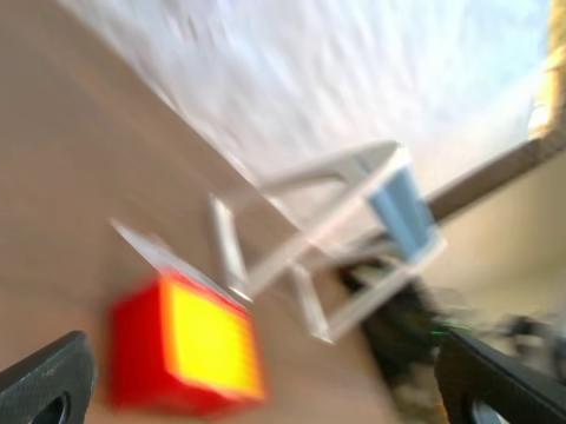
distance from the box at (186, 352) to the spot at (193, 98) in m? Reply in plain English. The Euclidean distance from the box at (186, 352) to the spot at (193, 98) measures 0.486 m.
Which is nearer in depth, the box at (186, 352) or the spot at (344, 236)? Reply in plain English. For the box at (186, 352) versus the spot at (344, 236), closer to the camera is the box at (186, 352).
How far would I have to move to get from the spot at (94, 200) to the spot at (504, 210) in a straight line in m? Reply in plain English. Taking depth into account, the spot at (94, 200) and the spot at (504, 210) are 1.625 m apart.
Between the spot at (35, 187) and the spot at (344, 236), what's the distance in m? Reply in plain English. The vector from the spot at (35, 187) to the spot at (344, 236) has a length of 0.927 m.
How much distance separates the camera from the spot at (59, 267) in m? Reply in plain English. Measured from the camera, the spot at (59, 267) is 0.271 m away.
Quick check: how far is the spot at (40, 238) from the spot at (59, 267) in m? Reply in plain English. Going straight from the spot at (40, 238) to the spot at (59, 267) covers 0.026 m.
